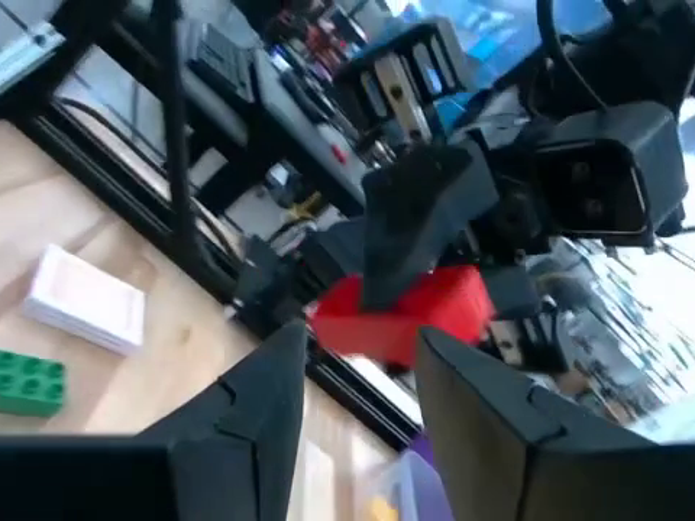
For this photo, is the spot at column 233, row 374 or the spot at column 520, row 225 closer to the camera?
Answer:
The spot at column 233, row 374.
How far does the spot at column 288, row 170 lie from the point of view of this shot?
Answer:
959mm.
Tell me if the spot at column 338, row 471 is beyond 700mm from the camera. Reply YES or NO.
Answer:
NO.
